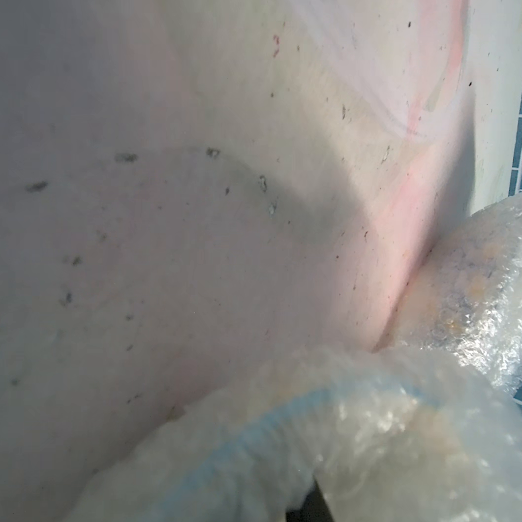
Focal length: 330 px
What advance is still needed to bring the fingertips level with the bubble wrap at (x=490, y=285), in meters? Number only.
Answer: 0.116
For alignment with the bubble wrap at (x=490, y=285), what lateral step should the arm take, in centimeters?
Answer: right: 14.0
